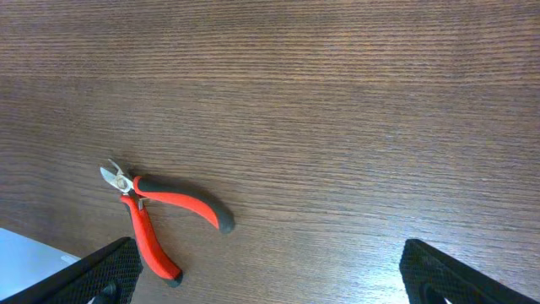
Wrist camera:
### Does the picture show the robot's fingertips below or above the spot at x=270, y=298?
In the picture, the robot's fingertips are above the spot at x=270, y=298.

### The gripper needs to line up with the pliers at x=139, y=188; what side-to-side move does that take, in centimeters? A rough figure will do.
I'd say 10 cm left.

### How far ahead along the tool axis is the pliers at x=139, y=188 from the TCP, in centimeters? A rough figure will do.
10 cm from the fingertips.

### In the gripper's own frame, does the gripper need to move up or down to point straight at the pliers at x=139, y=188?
Move the gripper down.

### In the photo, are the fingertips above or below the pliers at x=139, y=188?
In the photo, the fingertips are below the pliers at x=139, y=188.

